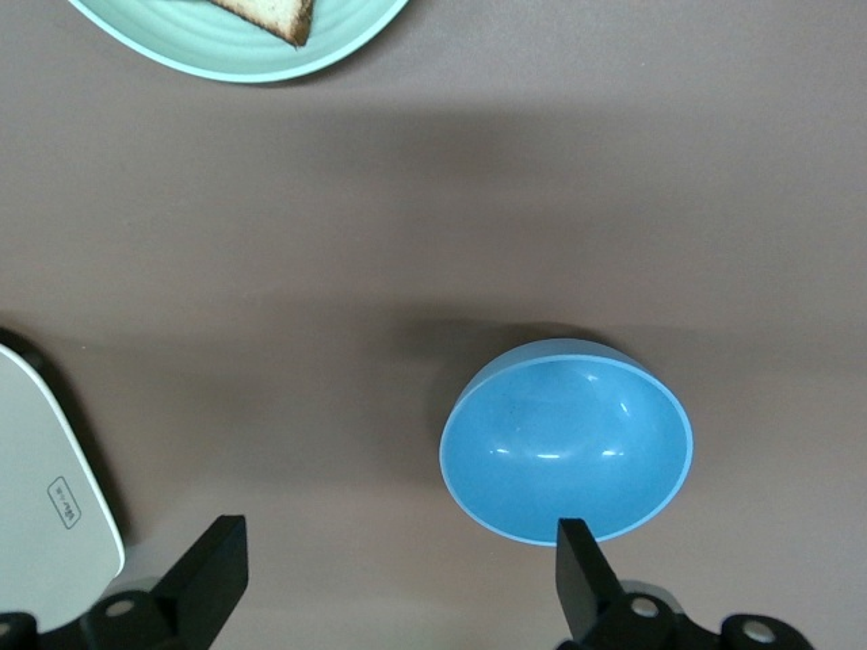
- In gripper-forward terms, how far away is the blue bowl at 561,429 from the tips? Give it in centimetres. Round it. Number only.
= 17
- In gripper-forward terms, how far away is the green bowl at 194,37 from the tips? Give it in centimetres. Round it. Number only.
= 9
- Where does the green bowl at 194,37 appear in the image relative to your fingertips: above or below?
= above
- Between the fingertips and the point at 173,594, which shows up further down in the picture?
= the point at 173,594
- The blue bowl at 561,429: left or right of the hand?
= right
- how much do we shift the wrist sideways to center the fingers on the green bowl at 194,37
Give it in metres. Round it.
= left 0.10
